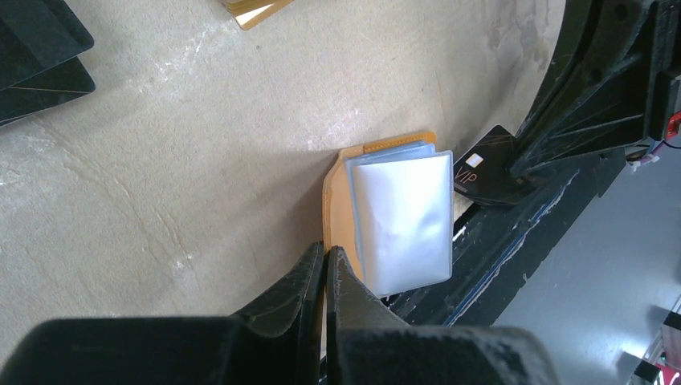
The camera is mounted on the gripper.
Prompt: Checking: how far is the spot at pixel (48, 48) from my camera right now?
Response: 11.2 centimetres.

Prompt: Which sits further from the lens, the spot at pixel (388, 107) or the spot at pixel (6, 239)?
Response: The spot at pixel (388, 107).

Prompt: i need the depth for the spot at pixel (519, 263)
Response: 32.9 centimetres.

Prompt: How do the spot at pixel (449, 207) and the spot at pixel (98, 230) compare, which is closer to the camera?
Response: The spot at pixel (98, 230).

